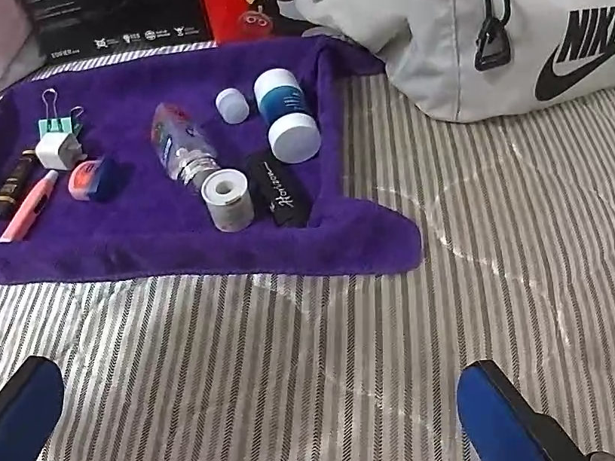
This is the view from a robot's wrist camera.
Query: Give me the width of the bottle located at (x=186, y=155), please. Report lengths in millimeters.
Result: 36 mm.
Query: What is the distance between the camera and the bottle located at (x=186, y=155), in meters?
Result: 0.314 m.
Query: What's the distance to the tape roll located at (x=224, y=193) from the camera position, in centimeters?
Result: 30.1 cm.
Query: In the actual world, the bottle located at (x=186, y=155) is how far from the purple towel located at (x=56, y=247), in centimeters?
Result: 10.8 cm.
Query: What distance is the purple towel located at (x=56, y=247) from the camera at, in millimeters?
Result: 284 mm.
